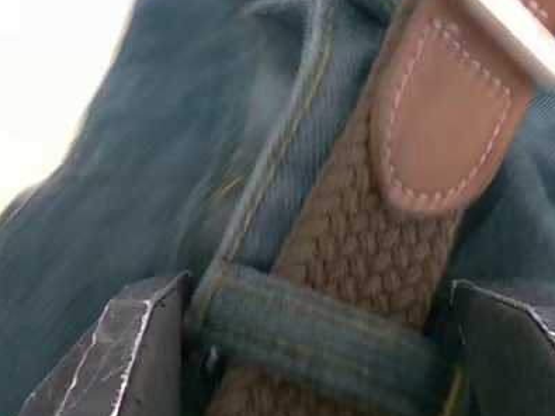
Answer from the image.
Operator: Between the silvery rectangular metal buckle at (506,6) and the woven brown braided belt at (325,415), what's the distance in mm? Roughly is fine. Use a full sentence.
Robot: The distance separating the silvery rectangular metal buckle at (506,6) and the woven brown braided belt at (325,415) is roughly 74 mm.
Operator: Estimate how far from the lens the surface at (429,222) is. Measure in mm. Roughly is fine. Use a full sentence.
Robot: From the viewpoint of this photo, the surface at (429,222) is 94 mm away.
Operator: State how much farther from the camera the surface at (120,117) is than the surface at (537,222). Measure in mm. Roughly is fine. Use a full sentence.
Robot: The range offset of the surface at (120,117) beyond the surface at (537,222) is 31 mm.
